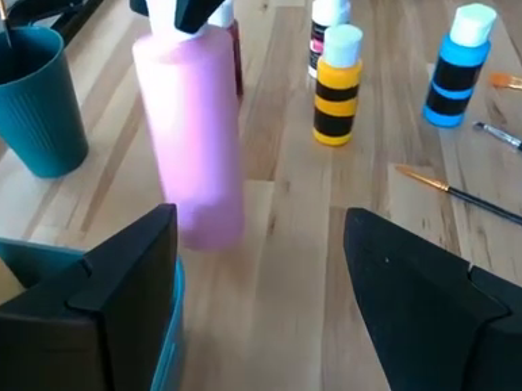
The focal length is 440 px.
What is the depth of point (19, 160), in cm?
39.6
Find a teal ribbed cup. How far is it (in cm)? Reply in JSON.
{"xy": [34, 100], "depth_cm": 31.2}
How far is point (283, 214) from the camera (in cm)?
32.9
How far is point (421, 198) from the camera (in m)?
0.33
